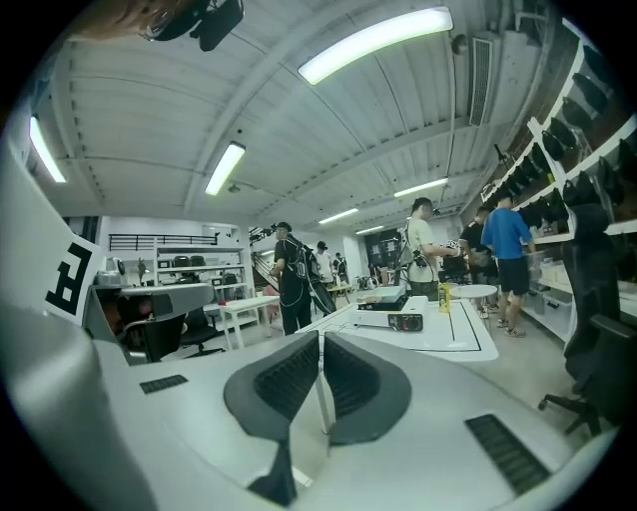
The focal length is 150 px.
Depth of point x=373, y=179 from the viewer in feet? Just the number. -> 10.8
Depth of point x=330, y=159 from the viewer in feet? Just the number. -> 8.2
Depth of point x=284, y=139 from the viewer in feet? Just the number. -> 6.2
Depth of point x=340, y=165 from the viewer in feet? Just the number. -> 8.5
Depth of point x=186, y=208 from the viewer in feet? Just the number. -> 9.1
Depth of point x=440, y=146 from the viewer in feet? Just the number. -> 6.7
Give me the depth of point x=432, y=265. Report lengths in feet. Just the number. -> 4.2
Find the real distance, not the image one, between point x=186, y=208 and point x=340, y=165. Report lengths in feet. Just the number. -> 11.7
